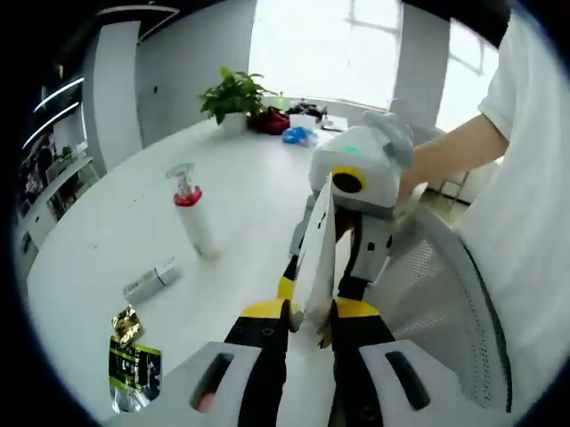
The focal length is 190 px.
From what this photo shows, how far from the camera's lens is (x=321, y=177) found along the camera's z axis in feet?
0.441

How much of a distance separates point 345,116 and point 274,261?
6.895 feet

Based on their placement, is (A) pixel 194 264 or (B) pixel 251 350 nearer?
(B) pixel 251 350

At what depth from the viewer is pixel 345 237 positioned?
36.5cm

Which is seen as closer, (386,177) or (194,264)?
(386,177)

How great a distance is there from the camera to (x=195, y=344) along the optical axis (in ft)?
0.597

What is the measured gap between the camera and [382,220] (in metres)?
0.156

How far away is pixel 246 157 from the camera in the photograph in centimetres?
64.2

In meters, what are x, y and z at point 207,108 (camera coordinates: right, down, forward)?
(-0.480, -0.554, 0.729)

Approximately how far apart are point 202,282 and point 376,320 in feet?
0.905

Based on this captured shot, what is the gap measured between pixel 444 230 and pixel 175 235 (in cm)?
46.2

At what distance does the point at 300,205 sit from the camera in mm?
438

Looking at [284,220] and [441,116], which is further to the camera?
[441,116]

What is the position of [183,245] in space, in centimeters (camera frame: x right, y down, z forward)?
(-23.4, 5.0, 31.3)

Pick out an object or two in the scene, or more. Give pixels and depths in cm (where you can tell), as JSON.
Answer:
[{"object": "small silver tube", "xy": [151, 279], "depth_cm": 21.5}, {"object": "long white tube", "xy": [320, 240], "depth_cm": 9.2}, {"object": "potted plant", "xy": [234, 96], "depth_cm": 69.3}, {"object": "grey mesh basket", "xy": [436, 284]}, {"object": "white table", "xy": [106, 232]}]

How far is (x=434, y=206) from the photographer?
6.111 feet

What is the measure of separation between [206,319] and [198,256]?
12.3cm

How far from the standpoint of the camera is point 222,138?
0.842 m
